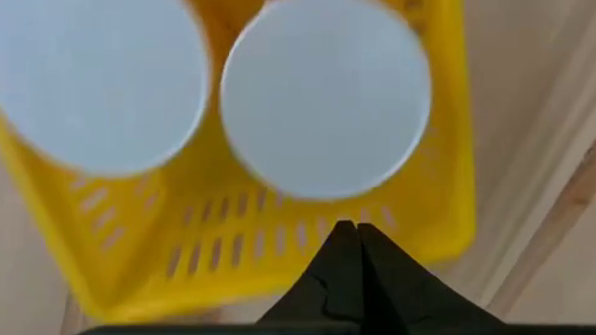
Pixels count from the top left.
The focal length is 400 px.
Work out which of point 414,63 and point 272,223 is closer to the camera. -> point 414,63
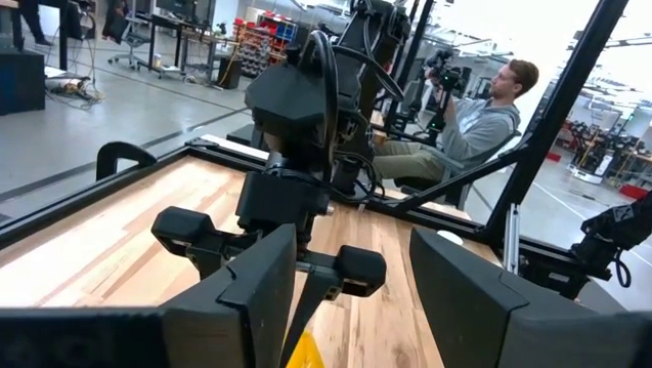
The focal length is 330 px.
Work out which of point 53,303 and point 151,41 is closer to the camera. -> point 53,303
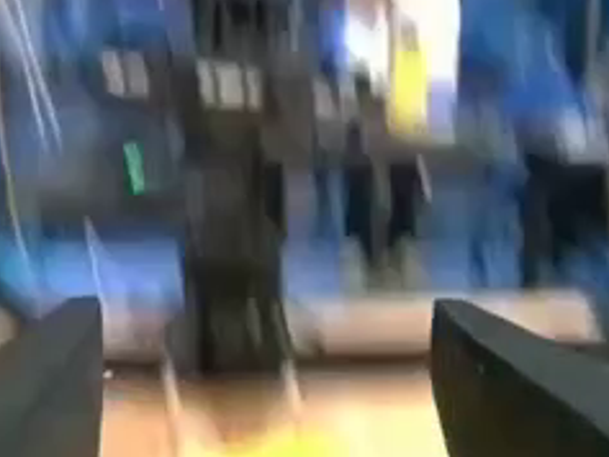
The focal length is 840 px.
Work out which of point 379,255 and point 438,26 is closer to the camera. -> point 438,26
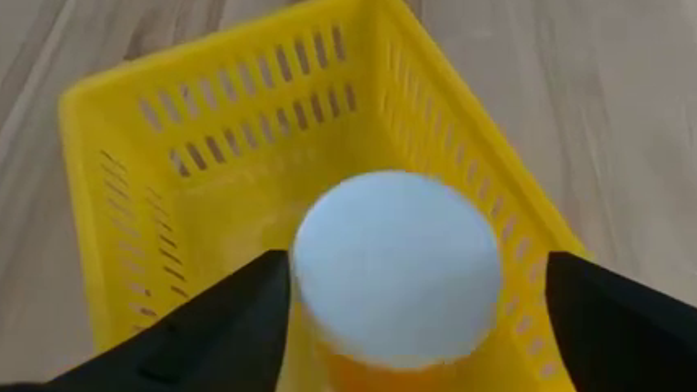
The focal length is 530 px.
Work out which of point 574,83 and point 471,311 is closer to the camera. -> point 471,311
